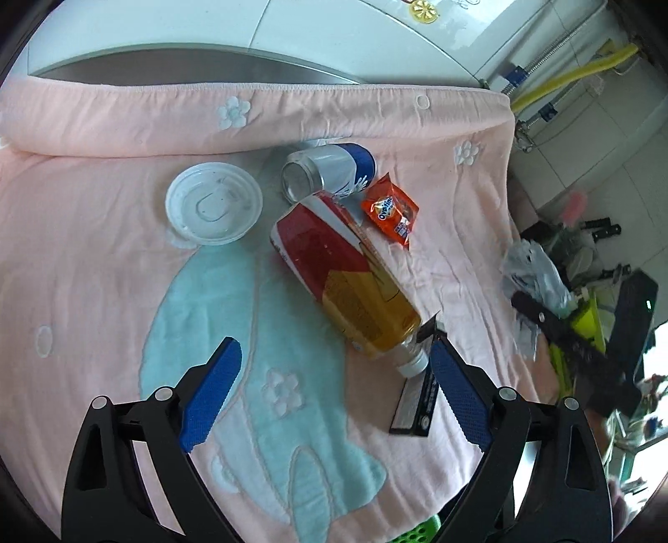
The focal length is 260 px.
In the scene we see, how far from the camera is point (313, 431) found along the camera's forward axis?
185mm

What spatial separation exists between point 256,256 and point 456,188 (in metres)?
0.349

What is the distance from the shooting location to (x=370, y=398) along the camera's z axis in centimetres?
22.1

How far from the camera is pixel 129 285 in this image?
161mm

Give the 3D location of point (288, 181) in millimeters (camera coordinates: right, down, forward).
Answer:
(-50, -92, 254)

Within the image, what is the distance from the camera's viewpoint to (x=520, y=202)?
0.518 meters

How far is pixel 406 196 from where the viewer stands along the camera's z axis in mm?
377

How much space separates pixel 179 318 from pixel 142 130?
0.212 metres

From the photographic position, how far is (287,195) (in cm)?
26.6

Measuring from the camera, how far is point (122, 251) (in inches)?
6.57

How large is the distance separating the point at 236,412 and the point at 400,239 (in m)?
0.270

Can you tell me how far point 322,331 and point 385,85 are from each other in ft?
1.027

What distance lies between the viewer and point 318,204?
19.4 cm

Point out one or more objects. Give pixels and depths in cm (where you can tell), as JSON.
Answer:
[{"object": "black flat box", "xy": [416, 401], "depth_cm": 20.1}, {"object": "pink towel", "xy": [105, 259]}, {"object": "white plastic lid", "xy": [214, 201], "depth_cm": 23.0}, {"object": "orange Ovaltine wrapper", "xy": [393, 213], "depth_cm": 32.3}]

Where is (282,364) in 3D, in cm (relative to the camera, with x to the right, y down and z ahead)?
(-4.4, 7.8, 20.1)

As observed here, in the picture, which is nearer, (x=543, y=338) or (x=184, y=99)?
(x=184, y=99)

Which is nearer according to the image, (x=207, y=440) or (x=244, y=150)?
(x=207, y=440)

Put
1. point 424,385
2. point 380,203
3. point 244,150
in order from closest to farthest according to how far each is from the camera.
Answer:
point 424,385 → point 244,150 → point 380,203
